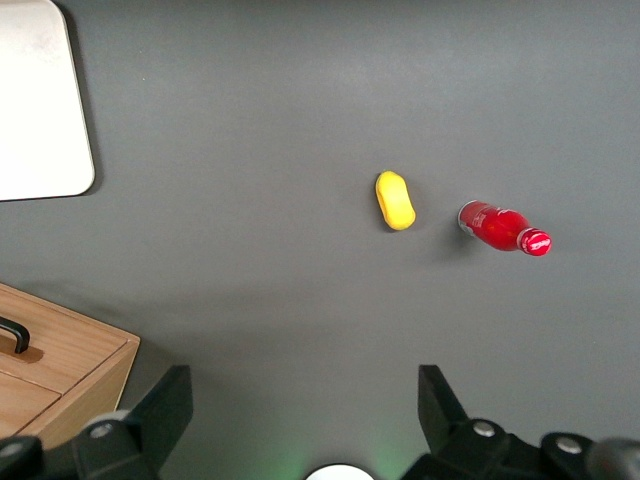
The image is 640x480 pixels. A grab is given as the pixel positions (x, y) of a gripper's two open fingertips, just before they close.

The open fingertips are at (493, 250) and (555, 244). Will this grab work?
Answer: Yes

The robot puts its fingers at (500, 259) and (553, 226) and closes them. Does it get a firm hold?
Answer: Yes

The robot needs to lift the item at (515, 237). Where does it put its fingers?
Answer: [[509, 256], [528, 215]]

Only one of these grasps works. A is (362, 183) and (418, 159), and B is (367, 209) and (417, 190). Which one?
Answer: B

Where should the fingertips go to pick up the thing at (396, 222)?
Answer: [[372, 207], [412, 193]]

